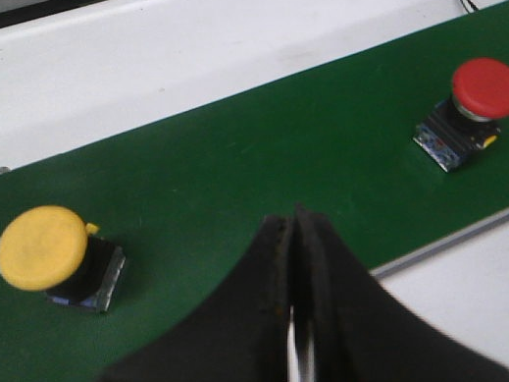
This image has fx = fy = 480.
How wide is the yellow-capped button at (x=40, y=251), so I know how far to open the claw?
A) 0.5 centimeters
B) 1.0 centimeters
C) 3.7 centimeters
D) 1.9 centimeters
C)
